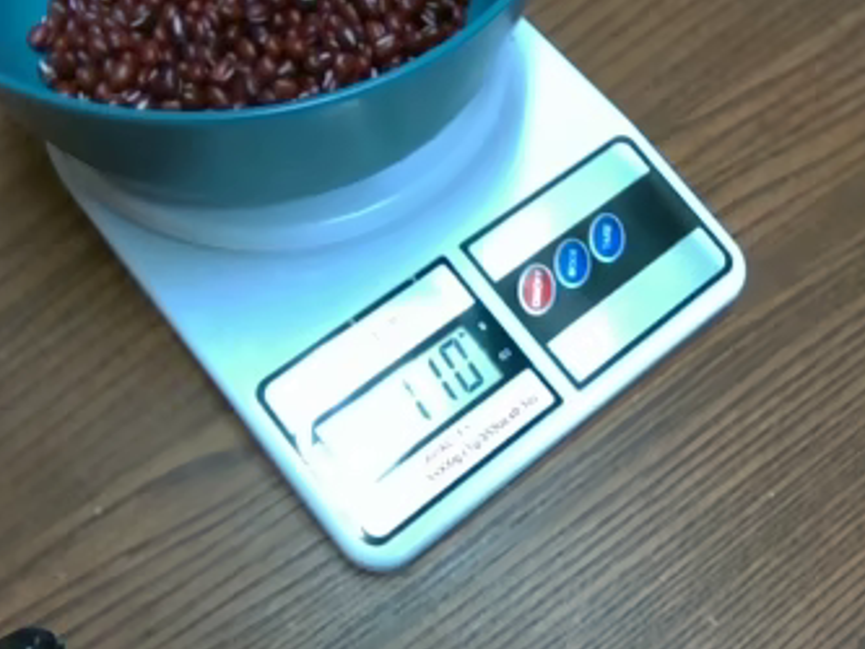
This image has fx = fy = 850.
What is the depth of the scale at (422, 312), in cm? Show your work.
True size ≈ 15.0 cm
Edge pixels: (209, 372), (590, 84)
Size in pixels = √((590 − 209)² + (372 − 84)²) = 478 px
Distance from the camera = focal length × true size ÷ size in pixels = 850 × 15.0 ÷ 478 = 26.7 cm
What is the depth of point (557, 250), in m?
0.254
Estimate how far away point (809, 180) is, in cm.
29.3
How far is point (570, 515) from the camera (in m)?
0.245
